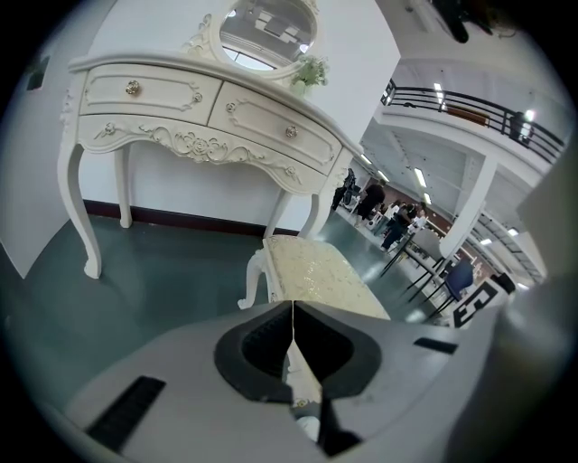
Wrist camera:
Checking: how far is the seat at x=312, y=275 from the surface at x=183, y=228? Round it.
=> 91 centimeters
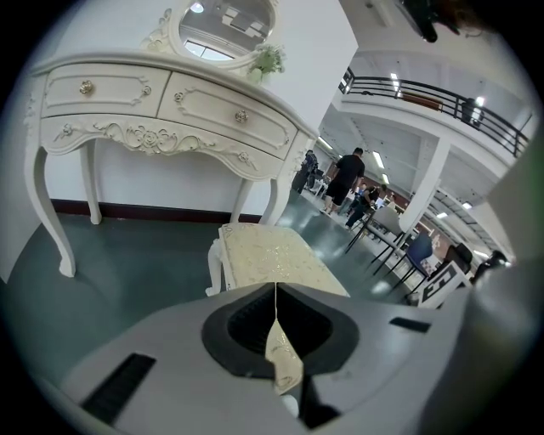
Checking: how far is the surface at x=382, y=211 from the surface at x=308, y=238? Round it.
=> 115 centimeters
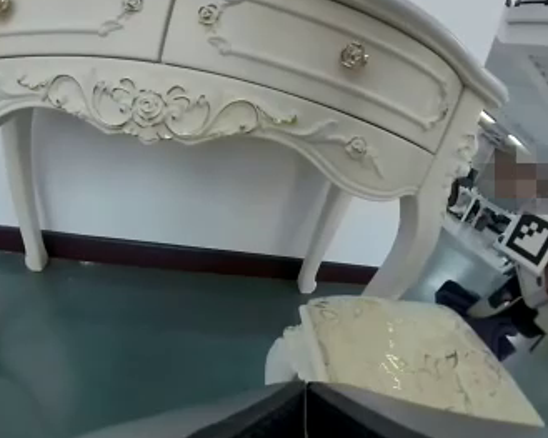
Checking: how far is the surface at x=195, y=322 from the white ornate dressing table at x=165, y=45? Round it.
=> 69 centimeters
